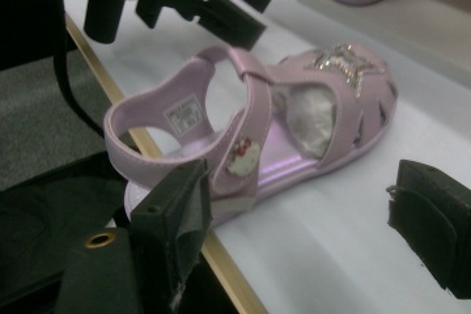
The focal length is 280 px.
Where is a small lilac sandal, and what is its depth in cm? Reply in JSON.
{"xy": [283, 143], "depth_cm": 16.4}
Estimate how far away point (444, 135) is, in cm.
18.7
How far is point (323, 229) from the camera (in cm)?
15.0
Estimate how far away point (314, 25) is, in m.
0.28
